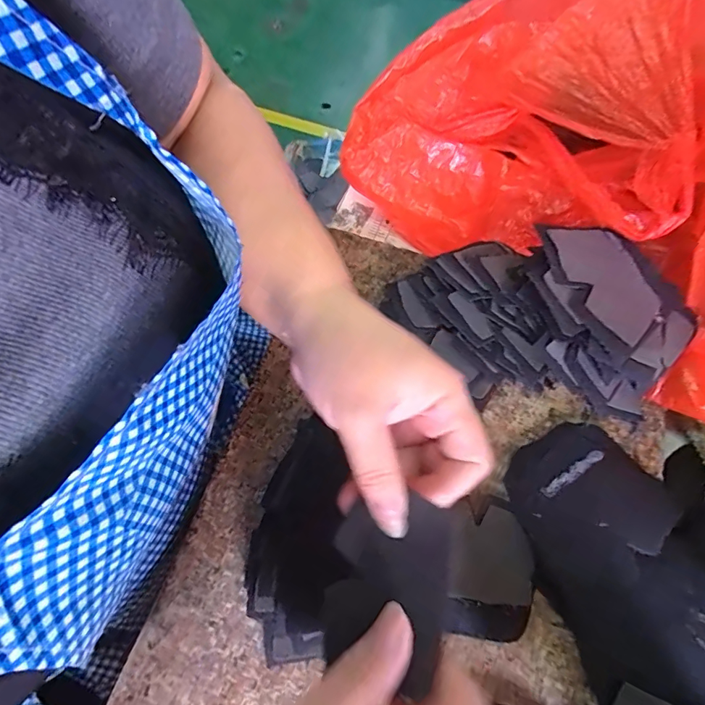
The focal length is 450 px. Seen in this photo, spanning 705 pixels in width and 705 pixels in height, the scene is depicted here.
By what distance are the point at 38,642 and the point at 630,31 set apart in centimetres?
43.2

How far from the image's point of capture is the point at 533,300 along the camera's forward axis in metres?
0.320

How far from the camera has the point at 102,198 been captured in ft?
0.530

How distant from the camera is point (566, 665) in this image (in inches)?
10.69

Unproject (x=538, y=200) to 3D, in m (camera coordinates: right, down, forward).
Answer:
(0.151, -0.124, 0.365)

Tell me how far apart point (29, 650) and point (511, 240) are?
1.277 ft

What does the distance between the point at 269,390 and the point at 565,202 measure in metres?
0.273

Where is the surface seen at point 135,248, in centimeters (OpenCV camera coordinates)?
(-8.3, -4.0, 16.9)

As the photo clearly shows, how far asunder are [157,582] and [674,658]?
34.7 centimetres

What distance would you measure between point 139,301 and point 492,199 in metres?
0.303

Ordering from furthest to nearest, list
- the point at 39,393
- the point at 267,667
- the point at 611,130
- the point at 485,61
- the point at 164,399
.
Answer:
1. the point at 485,61
2. the point at 611,130
3. the point at 267,667
4. the point at 164,399
5. the point at 39,393

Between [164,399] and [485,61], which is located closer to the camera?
[164,399]

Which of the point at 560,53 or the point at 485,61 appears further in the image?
the point at 485,61

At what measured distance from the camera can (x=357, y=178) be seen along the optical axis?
38.2 cm

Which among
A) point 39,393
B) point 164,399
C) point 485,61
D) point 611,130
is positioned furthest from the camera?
point 485,61

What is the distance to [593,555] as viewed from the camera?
0.279 meters

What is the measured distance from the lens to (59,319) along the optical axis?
0.496 ft

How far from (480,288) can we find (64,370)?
10.46 inches

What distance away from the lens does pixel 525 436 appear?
32.5 cm

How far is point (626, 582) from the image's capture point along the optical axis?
27.3 cm

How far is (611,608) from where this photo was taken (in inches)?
10.68

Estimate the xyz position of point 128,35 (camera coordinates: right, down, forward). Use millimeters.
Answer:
(-102, -144, 199)

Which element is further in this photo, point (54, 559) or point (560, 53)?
point (560, 53)
